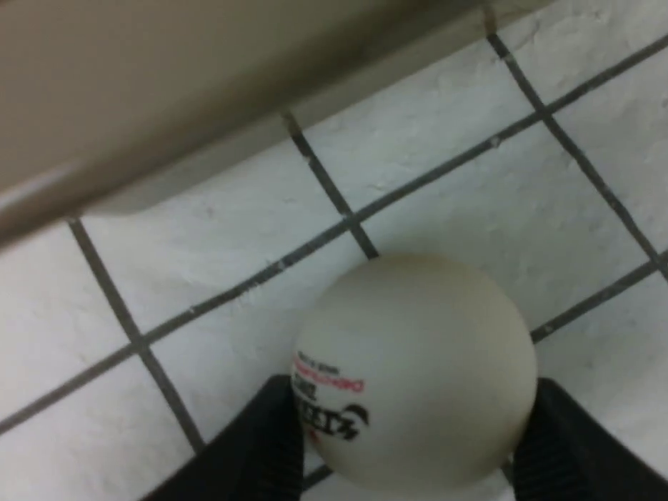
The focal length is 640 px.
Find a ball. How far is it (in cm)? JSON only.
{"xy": [414, 361], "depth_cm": 9.9}
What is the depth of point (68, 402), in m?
0.125
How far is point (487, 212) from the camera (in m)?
0.135
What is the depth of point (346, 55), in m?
0.051
